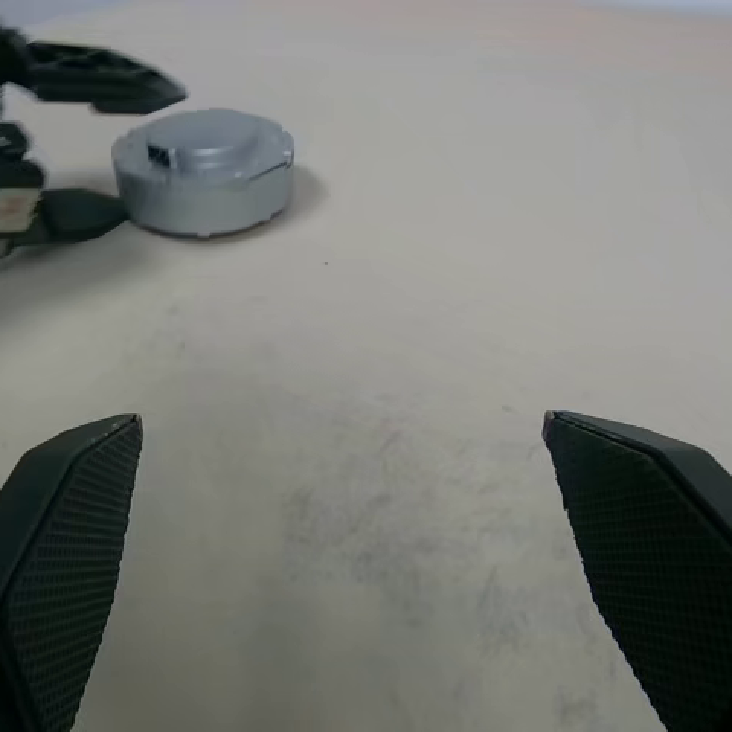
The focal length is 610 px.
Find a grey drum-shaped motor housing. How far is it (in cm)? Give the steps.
Location: (202, 174)
Opposite edges: (116, 173), (292, 173)
Apparent size = 292 - 116 = 176 px
Real size ≈ 8.5 cm
Distance = focal length * real size / apparent size = 610 * 8.5 / 176 = 29.5 cm
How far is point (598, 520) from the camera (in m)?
0.087
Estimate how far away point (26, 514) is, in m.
0.067
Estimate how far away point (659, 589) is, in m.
0.073
